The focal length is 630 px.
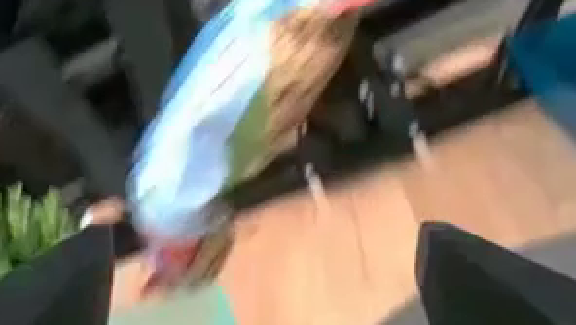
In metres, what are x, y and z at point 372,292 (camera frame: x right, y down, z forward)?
(0.060, 0.096, 0.484)

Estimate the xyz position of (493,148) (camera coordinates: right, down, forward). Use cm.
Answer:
(17.5, -1.2, 58.2)

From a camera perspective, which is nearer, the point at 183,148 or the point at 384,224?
the point at 183,148

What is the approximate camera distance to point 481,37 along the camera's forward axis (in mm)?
783

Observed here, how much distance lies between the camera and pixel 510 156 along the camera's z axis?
0.559 meters

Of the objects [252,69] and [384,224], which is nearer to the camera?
[252,69]

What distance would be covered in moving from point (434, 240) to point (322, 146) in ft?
1.840

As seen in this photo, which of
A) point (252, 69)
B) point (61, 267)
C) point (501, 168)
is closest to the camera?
point (61, 267)

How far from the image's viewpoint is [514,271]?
88 mm

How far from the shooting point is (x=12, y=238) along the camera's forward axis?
0.515m

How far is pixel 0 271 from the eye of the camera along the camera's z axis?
1.666ft

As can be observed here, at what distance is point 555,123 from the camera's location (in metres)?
0.563

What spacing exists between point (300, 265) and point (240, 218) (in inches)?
5.21

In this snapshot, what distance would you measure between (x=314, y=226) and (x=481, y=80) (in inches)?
9.06

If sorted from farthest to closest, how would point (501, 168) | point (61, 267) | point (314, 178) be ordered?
point (314, 178)
point (501, 168)
point (61, 267)

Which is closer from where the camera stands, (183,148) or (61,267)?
(61,267)

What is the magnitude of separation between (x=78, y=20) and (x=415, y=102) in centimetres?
51.1

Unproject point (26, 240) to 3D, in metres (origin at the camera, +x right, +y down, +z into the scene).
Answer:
(-0.226, 0.067, 0.518)

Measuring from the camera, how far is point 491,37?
2.532 feet

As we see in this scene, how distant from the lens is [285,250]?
1.914 feet

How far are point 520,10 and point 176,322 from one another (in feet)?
1.904

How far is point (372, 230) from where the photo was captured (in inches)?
21.68

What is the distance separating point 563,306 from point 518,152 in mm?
508
